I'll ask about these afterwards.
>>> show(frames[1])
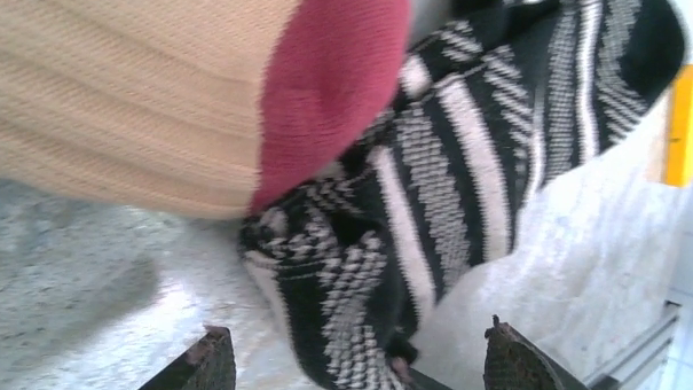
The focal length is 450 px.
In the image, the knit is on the right.
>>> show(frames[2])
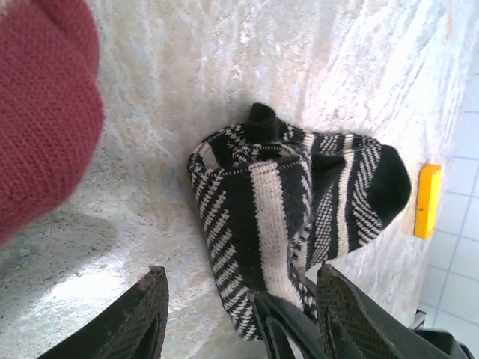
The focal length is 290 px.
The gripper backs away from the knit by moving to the right.
